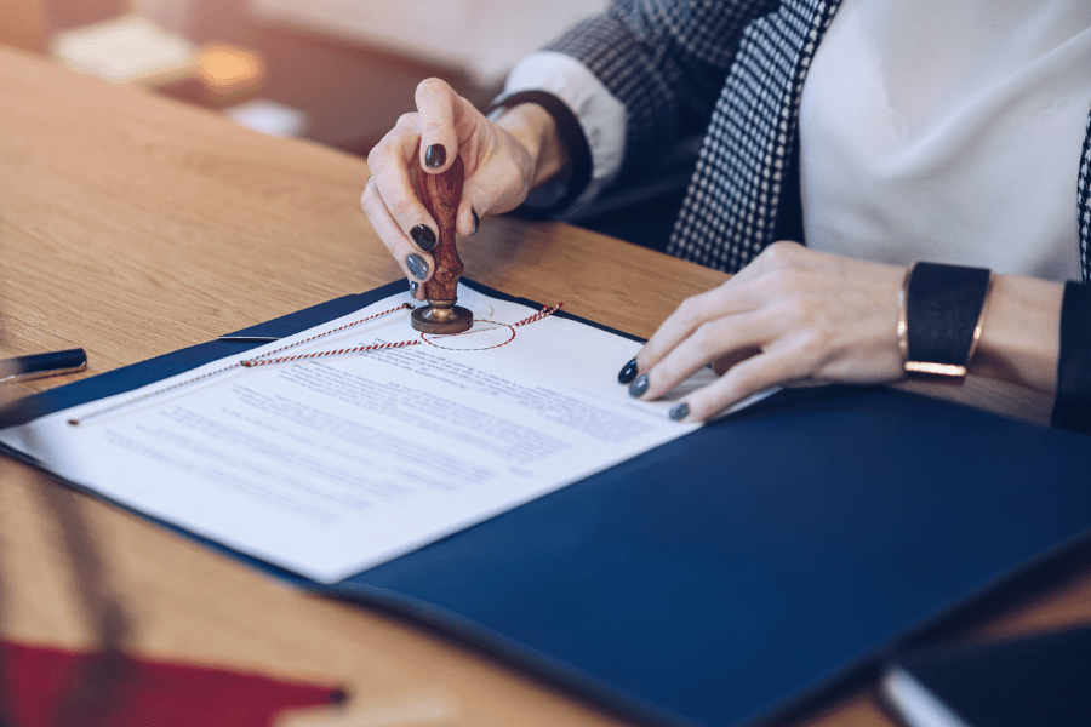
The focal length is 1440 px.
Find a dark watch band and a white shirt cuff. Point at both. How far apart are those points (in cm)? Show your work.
Dark watch band: at (565, 135), depth ≈ 82.5 cm
White shirt cuff: at (586, 110), depth ≈ 83.7 cm
Difference across the image ≈ 2.0 cm
Depth difference = 83.7 - 82.5 = 1.2 cm
Total distance = sqrt(difference across the image^2 + depth difference^2) = sqrt(2.0^2 + 1.2^2) = 2.3 cm
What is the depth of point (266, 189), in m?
0.798
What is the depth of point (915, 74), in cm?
76.1
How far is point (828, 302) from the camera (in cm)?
59.9
